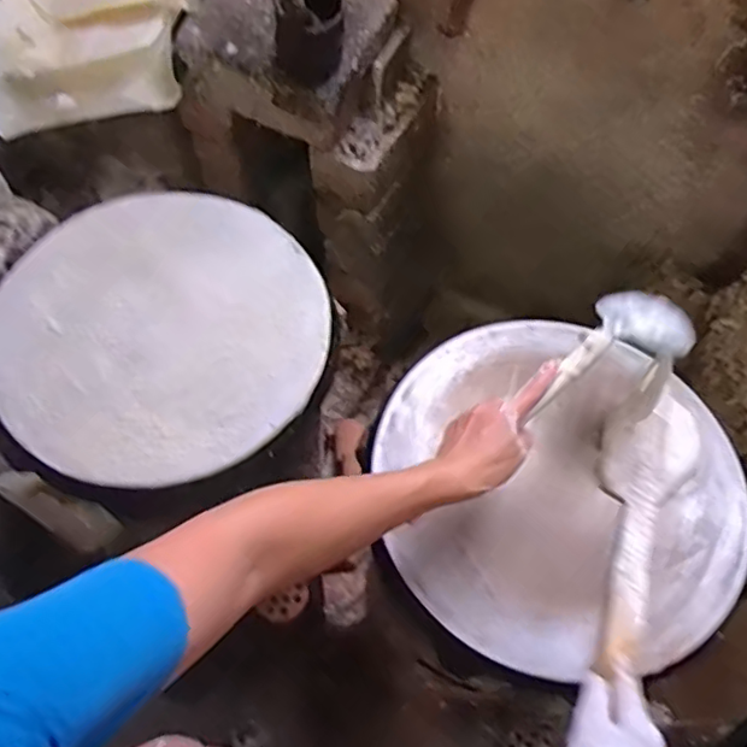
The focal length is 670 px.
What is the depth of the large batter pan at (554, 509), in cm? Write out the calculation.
Endpoints: (373, 471), (745, 473)
Real size ≈ 39.7 cm
Size in pixels = √((745 - 373)² + (473 - 471)²) = 372 px
Depth = focal length · real size / size in pixels = 670 · 39.7 / 372 = 71.5 cm
